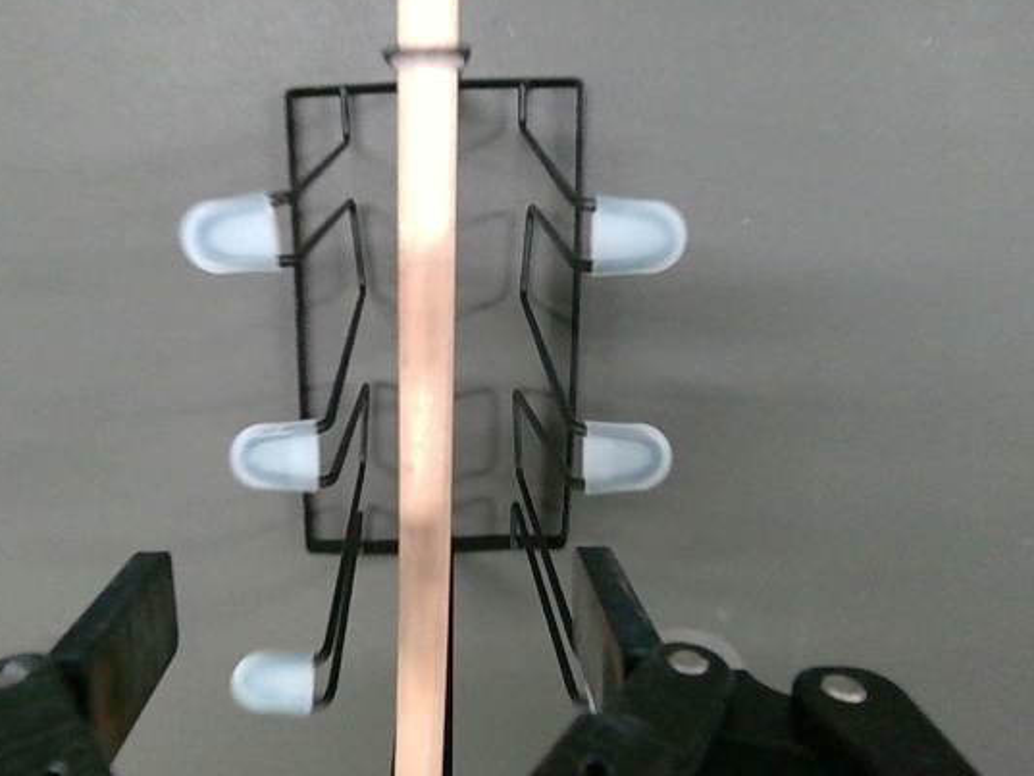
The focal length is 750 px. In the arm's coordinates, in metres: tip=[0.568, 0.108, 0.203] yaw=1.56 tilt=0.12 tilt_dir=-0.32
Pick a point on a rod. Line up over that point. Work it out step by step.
Rod: pixel (426, 372)
Going straight down, the gripper lands at: (387, 545)
Error right in the image ≈ 0.012 m
Error up in the image ≈ 0.046 m
Image right, in the arm's axes = (cos(yaw), sin(yaw)) = (cos(1.56), sin(1.56)) = (0.011, 1.000)
Image up, in the arm's axes = (-sin(yaw), cos(yaw)) = (-1.000, 0.011)
Move = error right × image right + error up × image up = 0.012 × (0.011, 1.000) + 0.046 × (-1.000, 0.011) = (-0.046, 0.013) m
Target = tip + move = (0.568, 0.108) + (-0.046, 0.013) = (0.522, 0.121) m
Length of the move = √((-0.046)² + 0.013²) = 0.048 m
Lined up already (within 0.02 m)? 0.048 ≥ 0.02, so no
